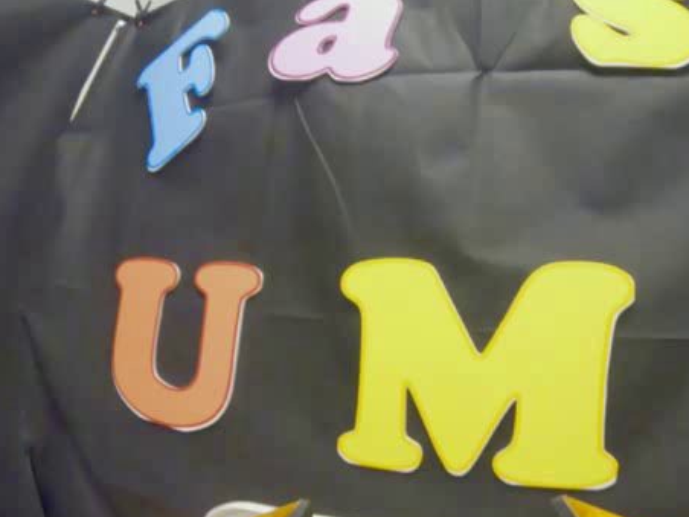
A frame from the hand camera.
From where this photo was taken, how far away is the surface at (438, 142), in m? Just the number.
0.61
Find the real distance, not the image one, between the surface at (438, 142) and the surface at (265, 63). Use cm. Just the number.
40
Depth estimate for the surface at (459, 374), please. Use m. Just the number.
0.53
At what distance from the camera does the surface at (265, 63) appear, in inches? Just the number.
32
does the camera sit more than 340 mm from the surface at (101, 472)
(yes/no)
yes
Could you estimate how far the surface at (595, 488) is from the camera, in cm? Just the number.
43
